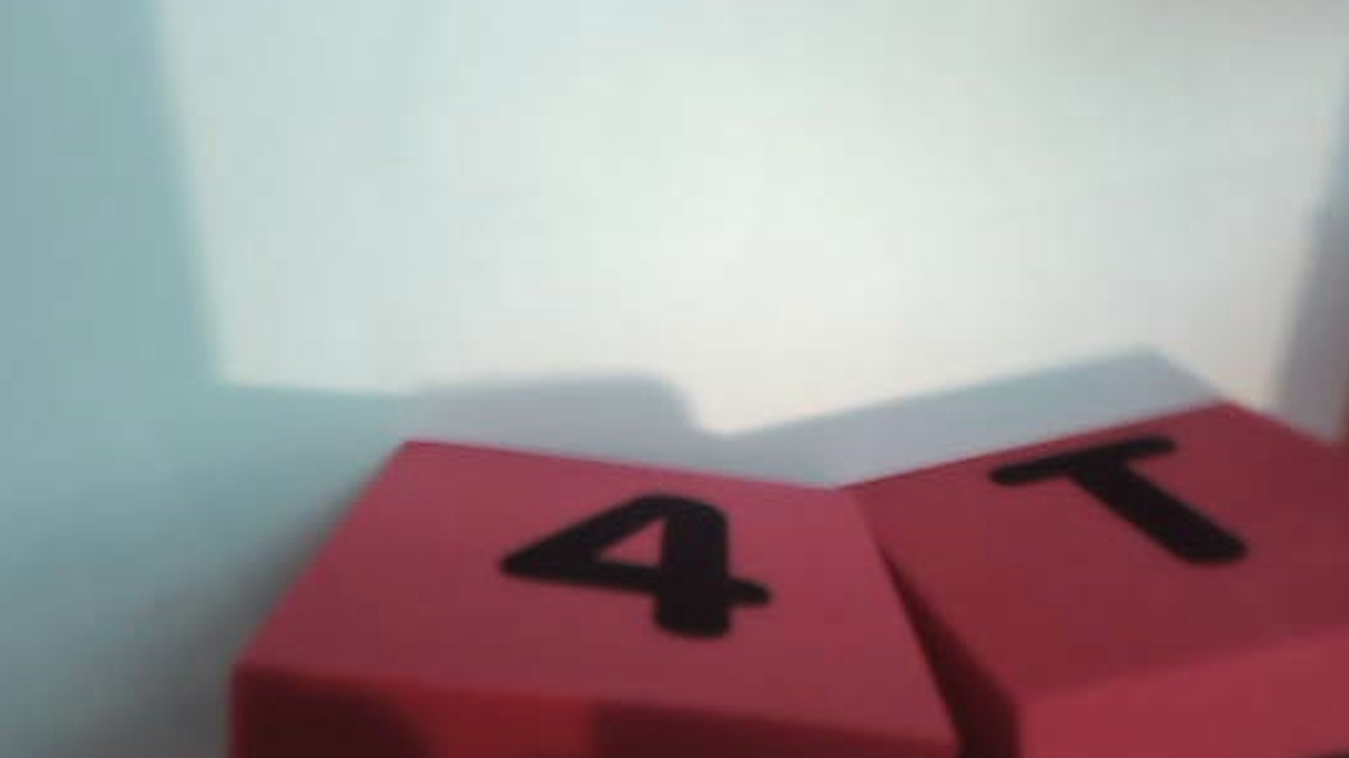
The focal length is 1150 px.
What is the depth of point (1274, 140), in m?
0.133
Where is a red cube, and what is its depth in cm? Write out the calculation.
Location: (597, 738)
Edges: (234, 736), (952, 736)
Apparent size = 952 − 234 = 718 px
Actual size ≈ 4.6 cm
Distance from the camera = focal length × actual size / apparent size = 1150 × 4.6 / 718 = 7.4 cm
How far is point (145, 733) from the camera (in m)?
0.130
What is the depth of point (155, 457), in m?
0.121
